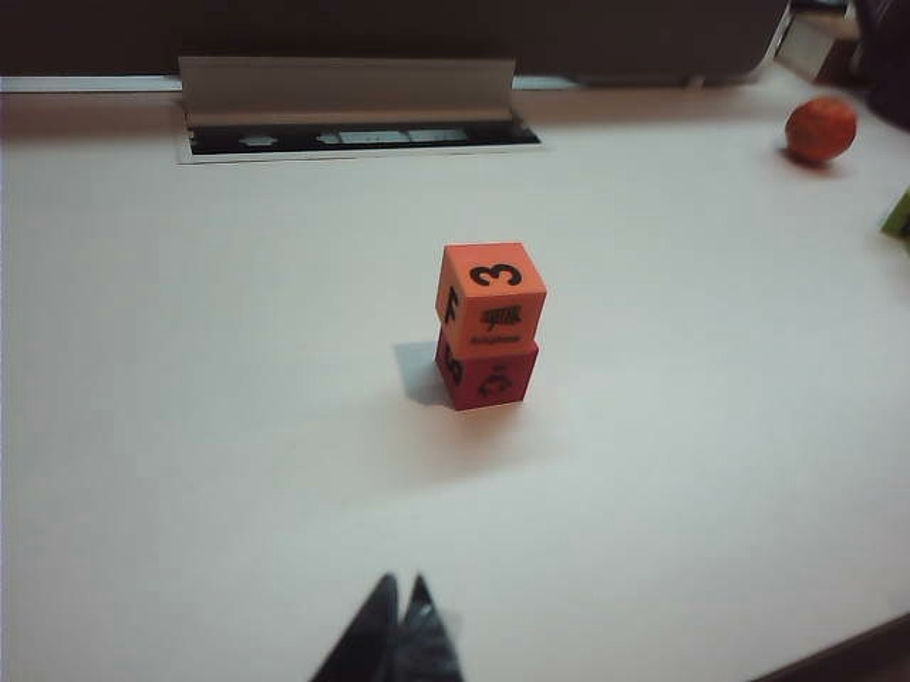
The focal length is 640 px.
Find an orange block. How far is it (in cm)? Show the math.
Pixel: (491, 294)
Opposite edges: (491, 243), (491, 355)
Size in the image = 355 − 243 = 112 px
Actual size ≈ 6.9 cm
Depth = focal length × actual size / size in the image = 640 × 6.9 / 112 = 39.4 cm
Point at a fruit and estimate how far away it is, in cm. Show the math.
Pixel: (822, 124)
Opposite edges: (820, 97), (820, 162)
Size in the image = 162 − 97 = 65 px
Actual size ≈ 7.6 cm
Depth = focal length × actual size / size in the image = 640 × 7.6 / 65 = 74.8 cm
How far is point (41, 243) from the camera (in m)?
0.49
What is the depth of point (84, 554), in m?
0.32
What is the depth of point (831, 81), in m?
1.05
